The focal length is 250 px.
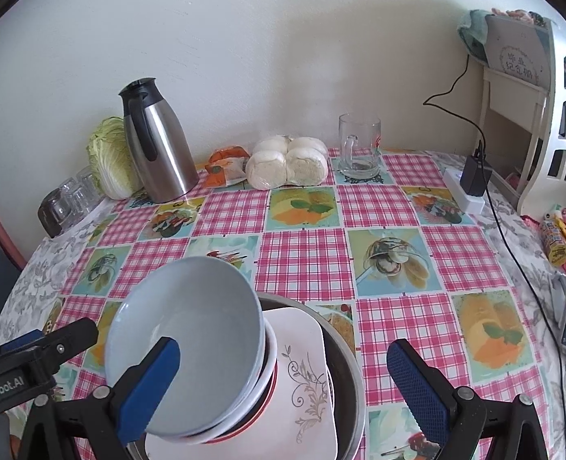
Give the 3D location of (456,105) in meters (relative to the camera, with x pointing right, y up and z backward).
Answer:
(0.463, 0.359, -0.494)

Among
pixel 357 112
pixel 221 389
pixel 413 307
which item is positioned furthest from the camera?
pixel 357 112

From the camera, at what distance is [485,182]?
0.326 metres

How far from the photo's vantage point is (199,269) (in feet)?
0.519

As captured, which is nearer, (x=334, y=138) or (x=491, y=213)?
(x=491, y=213)

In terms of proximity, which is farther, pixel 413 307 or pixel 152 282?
pixel 413 307

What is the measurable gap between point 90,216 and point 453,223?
82.0cm

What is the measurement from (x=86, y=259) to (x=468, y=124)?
100.5 centimetres

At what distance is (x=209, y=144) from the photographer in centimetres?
63.9

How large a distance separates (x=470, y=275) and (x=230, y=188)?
45.4cm

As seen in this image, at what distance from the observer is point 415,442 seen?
0.141 metres

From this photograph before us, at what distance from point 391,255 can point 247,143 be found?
1.589 ft

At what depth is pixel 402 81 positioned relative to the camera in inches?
19.48

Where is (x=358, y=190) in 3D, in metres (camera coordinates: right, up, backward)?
(0.135, 0.073, -0.436)

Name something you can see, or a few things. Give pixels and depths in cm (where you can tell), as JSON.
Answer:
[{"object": "power strip", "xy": [471, 204], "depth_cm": 35.6}, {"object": "pale blue bowl", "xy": [187, 337], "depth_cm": 14.8}, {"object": "glass mug", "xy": [358, 146]}, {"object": "round metal basin", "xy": [348, 369], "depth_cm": 18.6}]

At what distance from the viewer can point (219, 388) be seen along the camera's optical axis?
4.27 inches

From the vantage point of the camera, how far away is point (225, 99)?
0.559m

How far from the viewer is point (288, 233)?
0.376 meters
